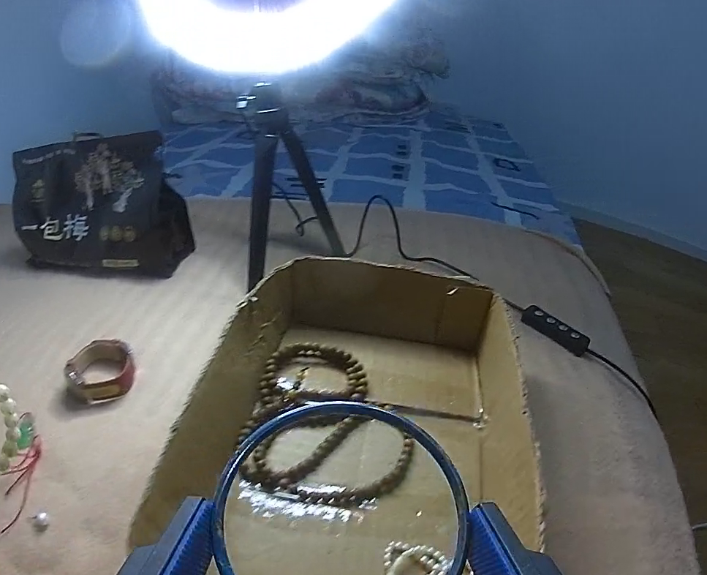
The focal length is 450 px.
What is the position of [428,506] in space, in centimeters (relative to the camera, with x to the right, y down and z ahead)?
(4.5, 12.4, 23.4)

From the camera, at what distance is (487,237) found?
56.2 cm

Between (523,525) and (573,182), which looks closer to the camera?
(523,525)

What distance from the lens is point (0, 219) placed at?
1.938 ft

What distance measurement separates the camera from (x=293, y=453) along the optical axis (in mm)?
262

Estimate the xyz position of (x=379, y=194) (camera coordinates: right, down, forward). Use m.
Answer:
(0.041, -0.147, 0.693)

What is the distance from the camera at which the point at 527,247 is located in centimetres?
55.3

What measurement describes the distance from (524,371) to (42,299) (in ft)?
1.595

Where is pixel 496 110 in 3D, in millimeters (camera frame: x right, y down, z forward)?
(514, -669, 1512)

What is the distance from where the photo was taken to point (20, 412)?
10.89 inches

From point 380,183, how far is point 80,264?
0.480 m

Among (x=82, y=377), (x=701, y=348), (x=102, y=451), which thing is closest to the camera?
(x=102, y=451)

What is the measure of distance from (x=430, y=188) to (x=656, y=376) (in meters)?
0.686

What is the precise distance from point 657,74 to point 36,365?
192.2 cm

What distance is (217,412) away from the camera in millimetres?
244

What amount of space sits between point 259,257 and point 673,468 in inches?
16.32

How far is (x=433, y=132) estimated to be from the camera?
1.145 metres

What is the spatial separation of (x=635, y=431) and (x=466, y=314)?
17.3cm

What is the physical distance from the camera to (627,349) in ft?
1.325

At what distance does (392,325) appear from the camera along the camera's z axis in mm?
360

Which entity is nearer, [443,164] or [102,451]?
[102,451]

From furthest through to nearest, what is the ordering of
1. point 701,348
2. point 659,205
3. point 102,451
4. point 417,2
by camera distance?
point 659,205 → point 417,2 → point 701,348 → point 102,451

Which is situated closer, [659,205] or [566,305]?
[566,305]
